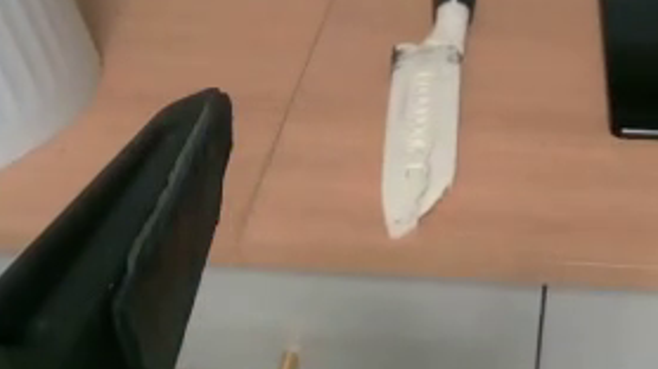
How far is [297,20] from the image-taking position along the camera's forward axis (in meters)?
0.557

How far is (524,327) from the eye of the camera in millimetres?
452

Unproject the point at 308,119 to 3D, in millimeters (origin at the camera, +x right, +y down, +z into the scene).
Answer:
(-11, -40, 480)

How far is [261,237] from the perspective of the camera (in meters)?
0.419

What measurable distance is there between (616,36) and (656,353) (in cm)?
21.0

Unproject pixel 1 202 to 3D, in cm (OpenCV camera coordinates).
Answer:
(-17.3, 0.8, 45.5)

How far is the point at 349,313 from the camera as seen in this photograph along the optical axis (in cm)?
46.4

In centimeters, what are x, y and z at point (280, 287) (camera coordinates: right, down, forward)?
(-2.6, 5.9, 46.2)

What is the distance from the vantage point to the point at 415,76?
47.8cm

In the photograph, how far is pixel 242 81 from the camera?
512 millimetres

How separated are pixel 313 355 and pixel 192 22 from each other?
0.812 feet

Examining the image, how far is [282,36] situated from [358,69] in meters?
0.067

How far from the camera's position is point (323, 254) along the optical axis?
0.407 m

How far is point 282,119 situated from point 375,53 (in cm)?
8.4

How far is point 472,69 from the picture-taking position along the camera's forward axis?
0.495 metres

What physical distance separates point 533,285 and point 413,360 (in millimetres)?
116

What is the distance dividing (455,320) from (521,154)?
0.105 metres

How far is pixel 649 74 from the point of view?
46.8 cm
